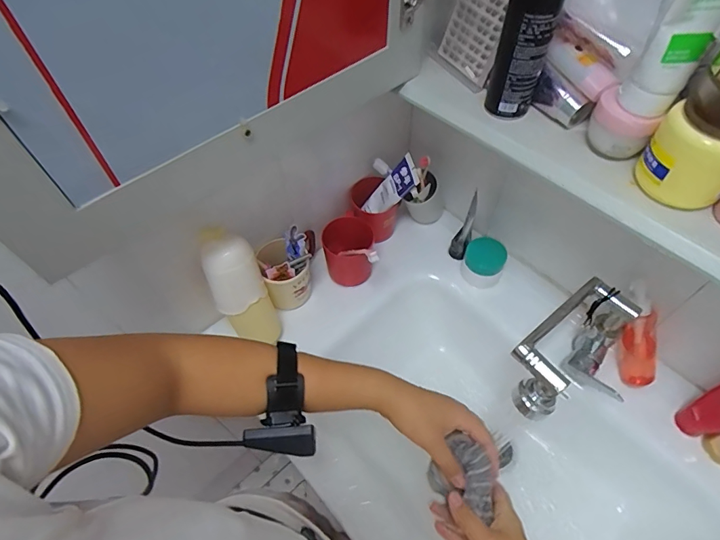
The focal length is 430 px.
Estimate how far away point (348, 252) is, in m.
0.711
